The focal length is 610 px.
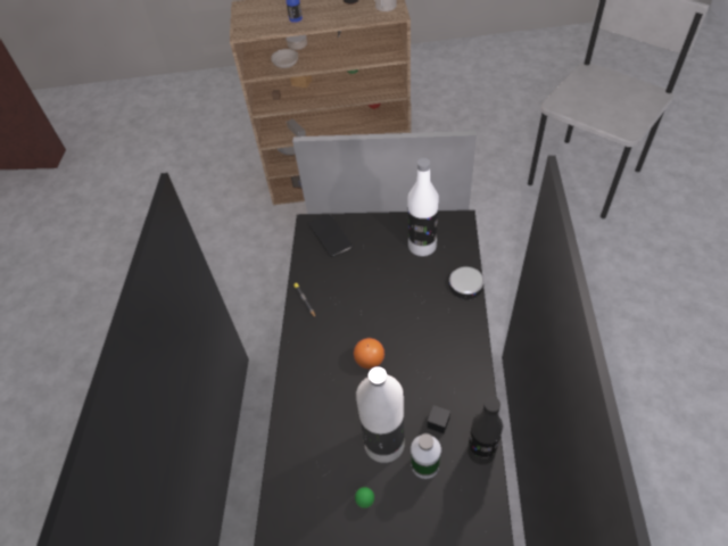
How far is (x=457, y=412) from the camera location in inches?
53.39

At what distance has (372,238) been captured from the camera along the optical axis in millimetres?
1687

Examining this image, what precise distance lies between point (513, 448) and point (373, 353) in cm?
103.4

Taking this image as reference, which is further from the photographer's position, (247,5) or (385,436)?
(247,5)

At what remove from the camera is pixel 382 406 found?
3.624 ft

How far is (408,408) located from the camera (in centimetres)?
136.9

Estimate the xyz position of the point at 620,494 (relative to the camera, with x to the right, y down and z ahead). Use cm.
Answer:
(45.7, 39.4, 107.8)

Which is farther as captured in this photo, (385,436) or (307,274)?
(307,274)

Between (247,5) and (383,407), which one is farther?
(247,5)

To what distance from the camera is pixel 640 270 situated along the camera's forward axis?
2.62 m

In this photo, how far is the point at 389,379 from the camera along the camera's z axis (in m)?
1.12

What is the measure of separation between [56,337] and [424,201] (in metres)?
1.91

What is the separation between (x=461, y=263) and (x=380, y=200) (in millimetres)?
460

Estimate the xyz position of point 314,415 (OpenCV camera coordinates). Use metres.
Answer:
(-0.112, 0.324, 1.374)

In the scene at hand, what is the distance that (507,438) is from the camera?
2203 millimetres

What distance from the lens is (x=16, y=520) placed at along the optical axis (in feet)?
7.02

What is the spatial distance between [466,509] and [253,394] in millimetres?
1320
